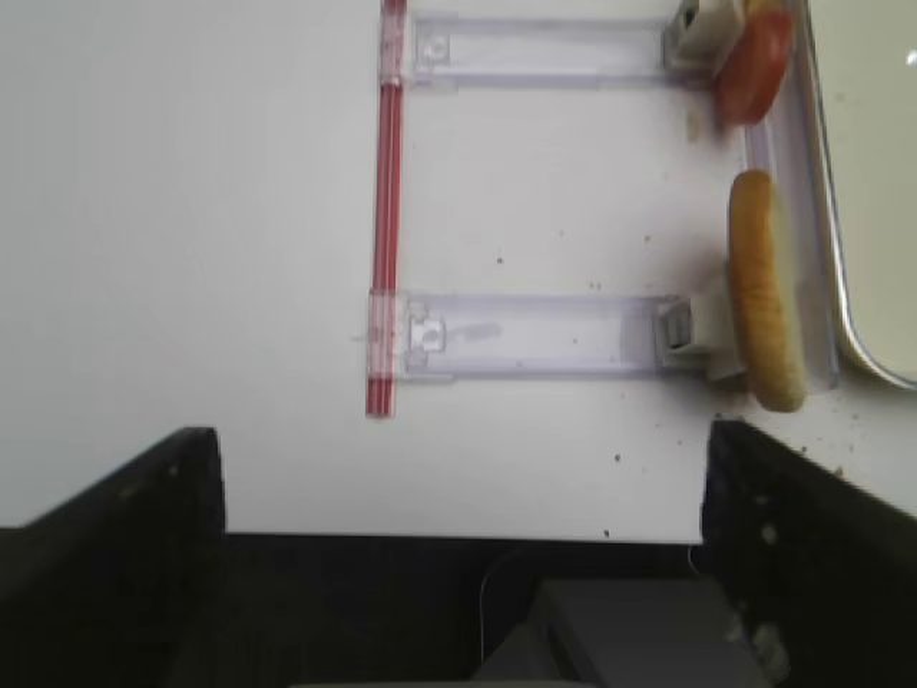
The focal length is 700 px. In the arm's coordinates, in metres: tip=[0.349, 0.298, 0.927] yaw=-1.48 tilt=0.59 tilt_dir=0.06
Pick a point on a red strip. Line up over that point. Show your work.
Red strip: at (380, 387)
Spot straight below the gripper: (450, 469)
Offset right in the image ≈ -0.029 m
Offset up in the image ≈ 0.033 m
Image right, in the arm's axes = (cos(yaw), sin(yaw)) = (cos(-1.48), sin(-1.48)) = (0.091, -0.996)
Image up, in the arm's axes = (-sin(yaw), cos(yaw)) = (0.996, 0.091)
Move = offset right × image right + offset up × image up = -0.029 × (0.091, -0.996) + 0.033 × (0.996, 0.091) = (0.030, 0.032) m
New position = tip + move = (0.349, 0.298) + (0.030, 0.032) = (0.379, 0.330) m
Length of the move = √(0.030² + 0.032²) = 0.044 m
Lined up to begin with (within 0.02 m)? 0.044 ≥ 0.02, so no
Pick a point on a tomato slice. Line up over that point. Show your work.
Tomato slice: at (750, 79)
Spot straight below the gripper: (450, 469)
Offset right in the image ≈ 0.118 m
Offset up in the image ≈ 0.150 m
Image right, in the arm's axes = (cos(yaw), sin(yaw)) = (cos(-1.48), sin(-1.48)) = (0.091, -0.996)
Image up, in the arm's axes = (-sin(yaw), cos(yaw)) = (0.996, 0.091)
Move = offset right × image right + offset up × image up = 0.118 × (0.091, -0.996) + 0.150 × (0.996, 0.091) = (0.160, -0.104) m
New position = tip + move = (0.349, 0.298) + (0.160, -0.104) = (0.509, 0.194) m
Length of the move = √(0.160² + (-0.104)²) = 0.191 m
Lined up to begin with (within 0.02 m)? 0.191 ≥ 0.02, so no
